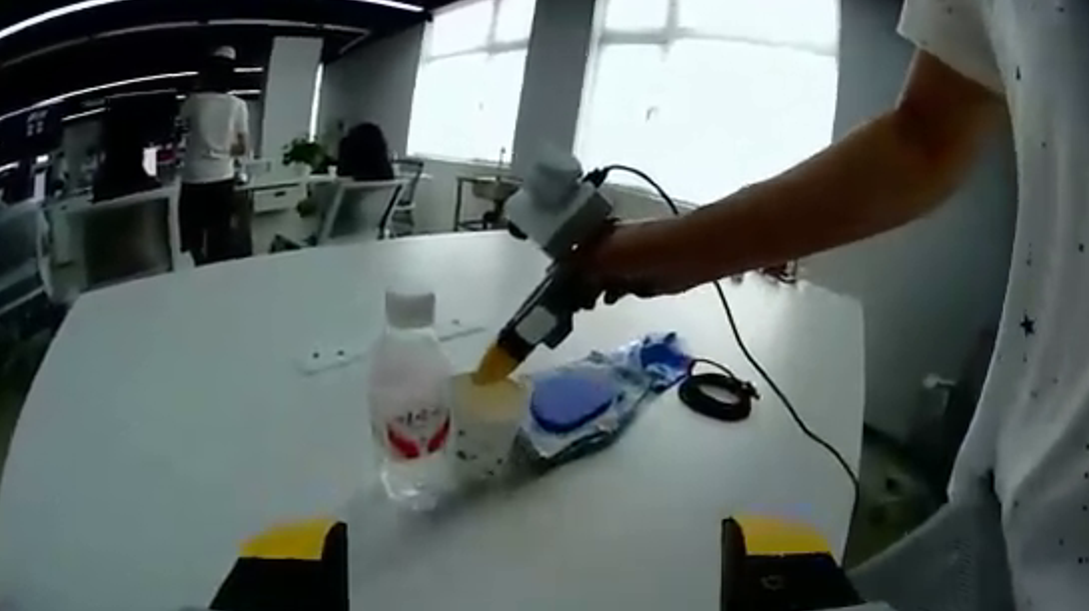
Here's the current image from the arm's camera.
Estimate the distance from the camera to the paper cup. Approximately 32.2 centimetres.
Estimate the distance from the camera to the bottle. Approximately 26.1 centimetres.
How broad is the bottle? Approximately 5.5 centimetres.
